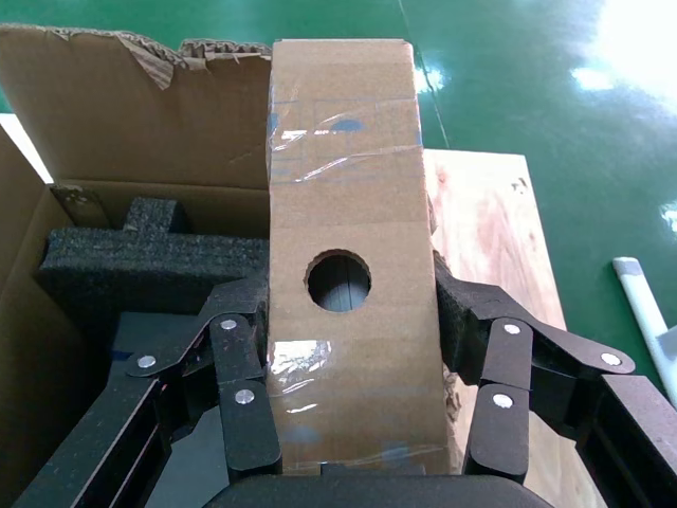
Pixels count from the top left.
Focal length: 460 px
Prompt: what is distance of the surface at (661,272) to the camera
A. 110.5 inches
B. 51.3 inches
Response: B.

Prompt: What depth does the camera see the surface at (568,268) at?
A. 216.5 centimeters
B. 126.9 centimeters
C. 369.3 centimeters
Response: B.

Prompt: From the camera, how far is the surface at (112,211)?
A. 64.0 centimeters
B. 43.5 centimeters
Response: B.

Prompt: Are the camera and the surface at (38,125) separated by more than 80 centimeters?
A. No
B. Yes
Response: A.

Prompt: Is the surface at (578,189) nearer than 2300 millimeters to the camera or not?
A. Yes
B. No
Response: A.

